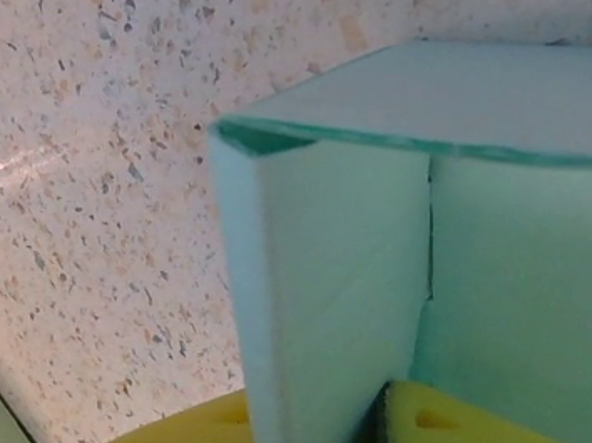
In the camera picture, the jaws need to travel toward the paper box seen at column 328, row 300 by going up.
